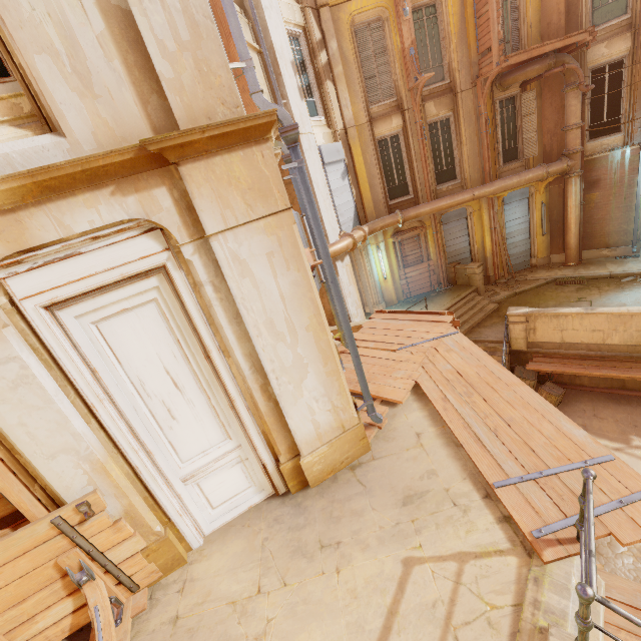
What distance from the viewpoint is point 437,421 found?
520 cm

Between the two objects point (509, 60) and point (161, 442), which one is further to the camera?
point (509, 60)

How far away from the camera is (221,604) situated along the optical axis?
3.69 metres

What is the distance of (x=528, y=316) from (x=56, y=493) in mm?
12520

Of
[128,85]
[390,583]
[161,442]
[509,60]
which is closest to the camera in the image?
[128,85]

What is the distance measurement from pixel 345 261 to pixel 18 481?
10.8 meters

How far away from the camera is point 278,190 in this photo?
356cm

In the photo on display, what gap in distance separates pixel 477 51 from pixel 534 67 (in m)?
2.18

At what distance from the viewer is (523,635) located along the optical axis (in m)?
2.75

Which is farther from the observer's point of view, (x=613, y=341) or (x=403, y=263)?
(x=403, y=263)

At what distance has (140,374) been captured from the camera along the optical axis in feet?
12.2

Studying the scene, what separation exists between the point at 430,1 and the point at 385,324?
1274cm

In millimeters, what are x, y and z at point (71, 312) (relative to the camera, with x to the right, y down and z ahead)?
(-2528, -76, 3256)

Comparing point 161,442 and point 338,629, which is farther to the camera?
point 161,442

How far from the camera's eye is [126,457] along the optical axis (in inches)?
147

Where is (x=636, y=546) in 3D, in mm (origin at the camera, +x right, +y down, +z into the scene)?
(7121, 5090, 7223)

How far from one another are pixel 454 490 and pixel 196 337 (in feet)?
12.3

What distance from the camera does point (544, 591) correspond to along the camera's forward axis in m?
2.94

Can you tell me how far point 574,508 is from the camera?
343 cm

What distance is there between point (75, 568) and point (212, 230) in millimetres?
4071

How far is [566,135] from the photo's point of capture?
13.1 metres

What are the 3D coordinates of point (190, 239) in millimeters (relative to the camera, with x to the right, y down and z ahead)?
(-1375, -854, 3396)

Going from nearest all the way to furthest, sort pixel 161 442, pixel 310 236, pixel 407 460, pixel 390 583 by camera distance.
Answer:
pixel 390 583 < pixel 161 442 < pixel 407 460 < pixel 310 236
